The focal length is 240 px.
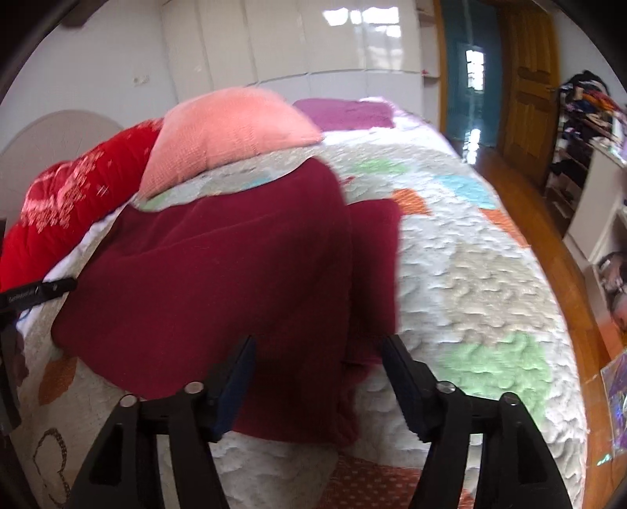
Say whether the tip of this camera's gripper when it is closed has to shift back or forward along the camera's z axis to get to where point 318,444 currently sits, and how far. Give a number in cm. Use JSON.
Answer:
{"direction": "back", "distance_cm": 1.9}

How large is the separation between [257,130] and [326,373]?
461 mm

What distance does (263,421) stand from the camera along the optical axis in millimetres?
114

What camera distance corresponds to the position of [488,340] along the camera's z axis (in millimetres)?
132

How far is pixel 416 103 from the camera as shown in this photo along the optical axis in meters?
1.371

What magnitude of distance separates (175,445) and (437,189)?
33.2cm

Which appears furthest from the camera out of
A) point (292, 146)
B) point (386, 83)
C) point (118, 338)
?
point (386, 83)

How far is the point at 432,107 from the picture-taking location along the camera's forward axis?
5.508ft

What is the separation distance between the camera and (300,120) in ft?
1.368

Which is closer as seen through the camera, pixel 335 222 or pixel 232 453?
pixel 232 453

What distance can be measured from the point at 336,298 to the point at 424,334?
64mm

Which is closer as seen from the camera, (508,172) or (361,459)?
(361,459)

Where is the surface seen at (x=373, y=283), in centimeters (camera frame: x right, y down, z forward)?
(4.0, 0.4, 16.1)

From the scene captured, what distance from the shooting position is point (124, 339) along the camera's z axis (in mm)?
147

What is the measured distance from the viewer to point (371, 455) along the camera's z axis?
0.331 ft

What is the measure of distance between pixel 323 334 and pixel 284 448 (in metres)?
0.072

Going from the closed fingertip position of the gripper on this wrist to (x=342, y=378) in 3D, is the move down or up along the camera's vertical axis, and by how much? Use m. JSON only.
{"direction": "down", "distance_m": 0.021}

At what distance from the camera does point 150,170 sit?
0.385m

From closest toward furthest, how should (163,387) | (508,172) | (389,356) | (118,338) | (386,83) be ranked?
(389,356)
(163,387)
(118,338)
(386,83)
(508,172)

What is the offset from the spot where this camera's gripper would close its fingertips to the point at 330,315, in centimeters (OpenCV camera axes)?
(0.8, -1.3, 1.6)

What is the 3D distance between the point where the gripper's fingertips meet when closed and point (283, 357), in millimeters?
22

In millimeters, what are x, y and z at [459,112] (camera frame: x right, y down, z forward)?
(1617, -1856, 1877)

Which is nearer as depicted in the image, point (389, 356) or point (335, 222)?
point (389, 356)

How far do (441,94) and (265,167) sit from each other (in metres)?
2.461

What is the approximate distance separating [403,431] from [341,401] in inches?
1.58

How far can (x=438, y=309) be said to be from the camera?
157 mm

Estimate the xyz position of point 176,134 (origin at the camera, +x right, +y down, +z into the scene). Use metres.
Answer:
(-0.286, -0.296, 0.377)
